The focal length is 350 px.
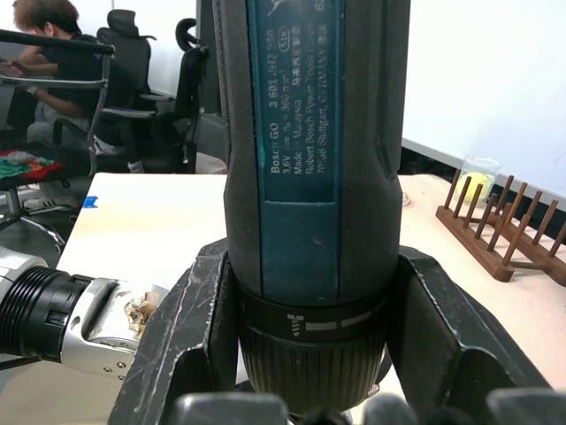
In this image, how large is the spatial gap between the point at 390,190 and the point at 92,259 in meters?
0.426

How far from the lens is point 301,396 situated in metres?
0.075

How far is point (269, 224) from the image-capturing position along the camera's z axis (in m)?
0.064

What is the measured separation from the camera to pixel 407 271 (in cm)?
7.5

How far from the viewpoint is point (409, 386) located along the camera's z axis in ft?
0.239

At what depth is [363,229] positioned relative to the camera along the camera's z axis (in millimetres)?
64

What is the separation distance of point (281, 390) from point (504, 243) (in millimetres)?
599

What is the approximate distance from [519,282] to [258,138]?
1.757ft

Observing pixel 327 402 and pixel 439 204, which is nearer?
pixel 327 402

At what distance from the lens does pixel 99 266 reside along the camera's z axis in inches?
15.73

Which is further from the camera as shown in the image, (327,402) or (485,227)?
(485,227)

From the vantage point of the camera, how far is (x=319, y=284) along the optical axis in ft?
0.217

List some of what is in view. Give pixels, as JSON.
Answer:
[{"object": "person", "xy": [53, 53]}]

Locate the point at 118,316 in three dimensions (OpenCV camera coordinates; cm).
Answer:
(-10.3, 6.7, 21.7)

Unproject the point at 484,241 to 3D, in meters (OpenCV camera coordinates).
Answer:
(0.308, 0.049, 0.530)

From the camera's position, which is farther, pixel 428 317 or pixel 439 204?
pixel 439 204

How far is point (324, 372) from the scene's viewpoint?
72 millimetres
